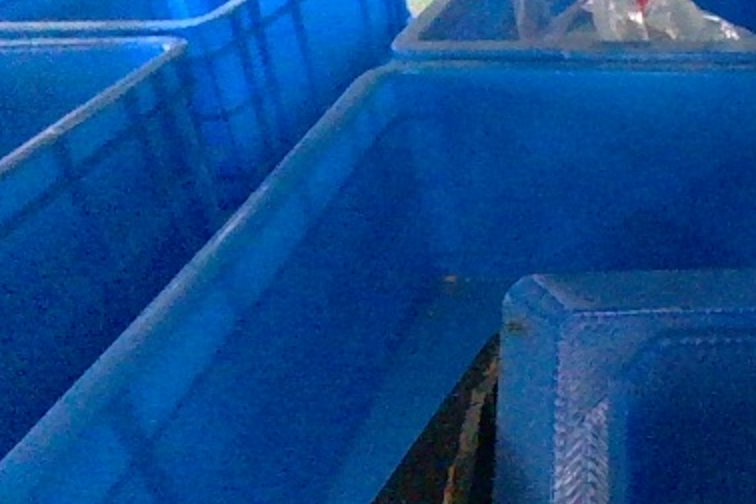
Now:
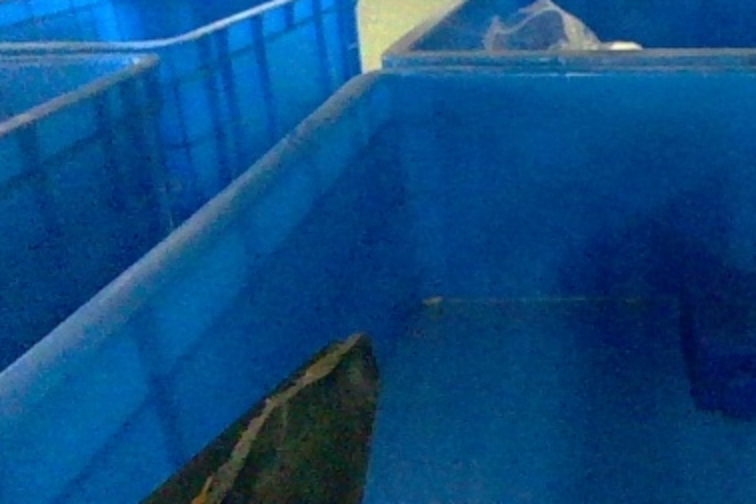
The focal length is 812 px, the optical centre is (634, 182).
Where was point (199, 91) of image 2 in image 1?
[232, 62]
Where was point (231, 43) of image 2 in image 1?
[263, 10]
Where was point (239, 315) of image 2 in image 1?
[225, 361]
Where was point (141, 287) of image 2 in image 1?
[115, 371]
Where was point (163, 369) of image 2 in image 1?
[143, 437]
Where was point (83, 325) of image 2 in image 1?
[57, 421]
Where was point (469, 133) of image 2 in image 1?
[475, 126]
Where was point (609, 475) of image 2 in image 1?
hidden
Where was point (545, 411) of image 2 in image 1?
hidden
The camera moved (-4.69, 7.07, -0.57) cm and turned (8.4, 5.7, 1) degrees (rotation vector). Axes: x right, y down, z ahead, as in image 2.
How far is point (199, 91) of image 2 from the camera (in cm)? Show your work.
Same point in image 1: (232, 62)
Lens distortion: small
Without the rotation = (232, 62) rotated by (-8.4, -5.7, -1) degrees = (130, 187)
Shift in y = 187 − 91 = 96 px
Pixels from centre = 187 − 182 = 5 px
Depth = (focal length × move down − pixels from centre × move ahead) ÷ shift = (812 × 7.07 − 5 × (-0.57)) ÷ 96 = (5740.84 − (-2.85)) ÷ 96 = 5743.69 ÷ 96 = 59.8 cm
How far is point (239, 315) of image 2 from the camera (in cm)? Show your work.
Same point in image 1: (225, 361)
Lens distortion: small
Without the rotation = (225, 361) rotated by (-8.4, -5.7, -1) degrees = (100, 515)
Shift in y = 515 − 315 = 200 px
Pixels from centre = 515 − 182 = 333 px
Depth = (focal length × move down − pixels from centre × move ahead) ÷ shift = (812 × 7.07 − 333 × (-0.57)) ÷ 200 = (5740.84 − (-189.81)) ÷ 200 = 5930.65 ÷ 200 = 29.7 cm
